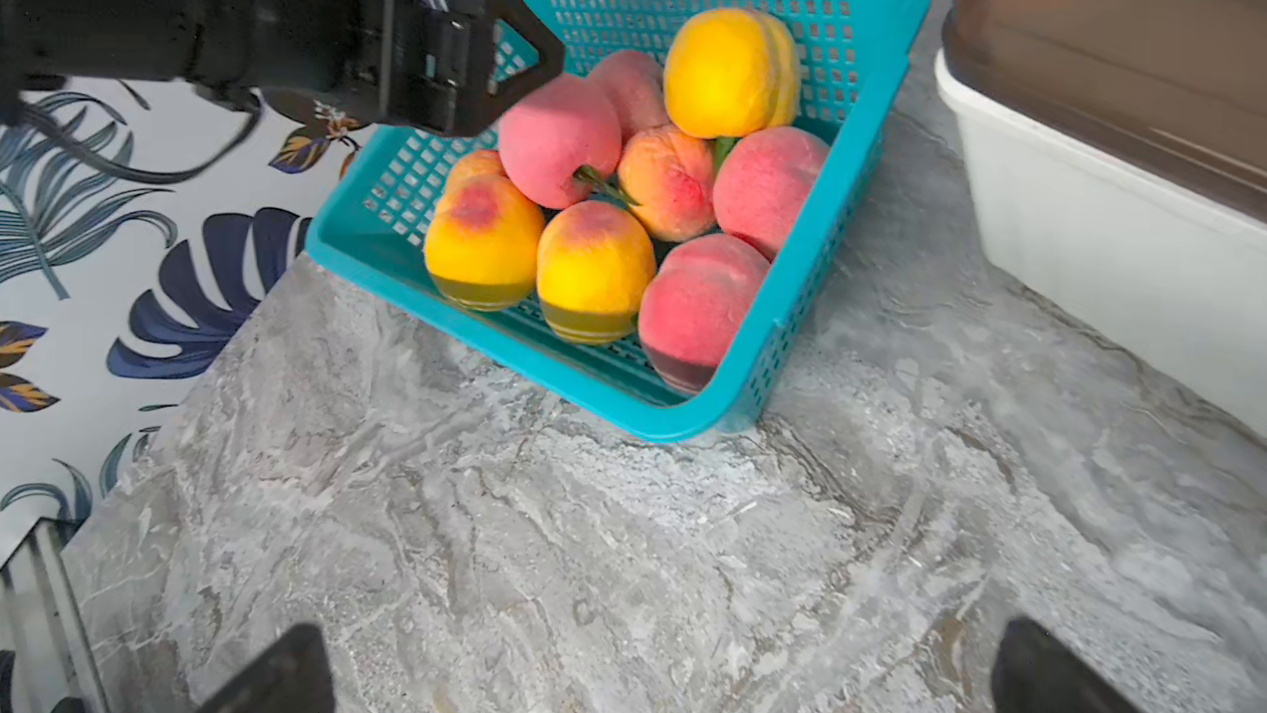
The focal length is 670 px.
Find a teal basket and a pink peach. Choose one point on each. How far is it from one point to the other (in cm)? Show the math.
Teal basket: at (849, 7), depth ~ 37.3 cm
Pink peach: at (702, 292), depth ~ 33.4 cm
Difference across the image ~ 16.9 cm
Depth difference = 37.3 - 33.4 = 3.9 cm
Total distance = sqrt(difference across the image**2 + depth difference**2) = sqrt(16.9**2 + 3.9**2) = 17.3 cm
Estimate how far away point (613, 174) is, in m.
0.439
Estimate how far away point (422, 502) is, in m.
0.440
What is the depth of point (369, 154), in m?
0.485
